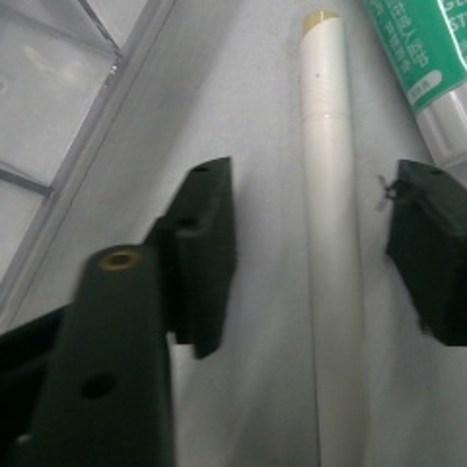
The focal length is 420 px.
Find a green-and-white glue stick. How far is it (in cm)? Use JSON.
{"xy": [448, 67], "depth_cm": 9.2}
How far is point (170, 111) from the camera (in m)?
0.114
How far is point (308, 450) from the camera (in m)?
0.105
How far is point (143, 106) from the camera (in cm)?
11.4
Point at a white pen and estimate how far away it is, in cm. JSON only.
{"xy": [331, 195], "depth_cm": 10.2}
